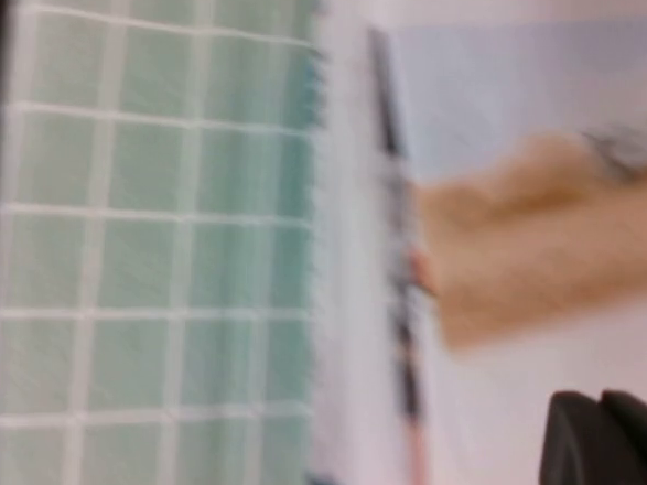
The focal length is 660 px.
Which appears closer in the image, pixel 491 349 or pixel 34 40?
pixel 491 349

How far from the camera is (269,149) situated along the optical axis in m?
0.349

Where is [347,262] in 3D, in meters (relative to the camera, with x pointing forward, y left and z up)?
(0.252, -0.009, -0.008)

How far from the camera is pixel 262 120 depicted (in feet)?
1.150

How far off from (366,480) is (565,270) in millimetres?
113

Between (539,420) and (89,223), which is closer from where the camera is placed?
(539,420)

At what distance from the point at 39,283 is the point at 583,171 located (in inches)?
9.66

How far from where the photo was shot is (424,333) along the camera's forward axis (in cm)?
24.5

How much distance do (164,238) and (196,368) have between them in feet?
0.215

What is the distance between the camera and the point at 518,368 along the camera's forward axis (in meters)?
0.253

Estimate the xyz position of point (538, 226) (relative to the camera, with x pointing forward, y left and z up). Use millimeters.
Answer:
(264, -85, 6)

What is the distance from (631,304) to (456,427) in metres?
0.091

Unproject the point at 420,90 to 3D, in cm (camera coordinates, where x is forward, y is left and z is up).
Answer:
(26.9, -3.9, 6.1)

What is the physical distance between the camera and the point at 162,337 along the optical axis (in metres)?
0.320

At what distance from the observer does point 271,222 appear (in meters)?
0.344

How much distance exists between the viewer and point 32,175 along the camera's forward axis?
1.043 feet

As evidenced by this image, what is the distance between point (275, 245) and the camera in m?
0.342

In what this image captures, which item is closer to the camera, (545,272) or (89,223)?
(545,272)

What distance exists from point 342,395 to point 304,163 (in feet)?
0.484

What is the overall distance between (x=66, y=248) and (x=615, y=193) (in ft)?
0.805

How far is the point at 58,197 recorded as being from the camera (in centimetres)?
31.9
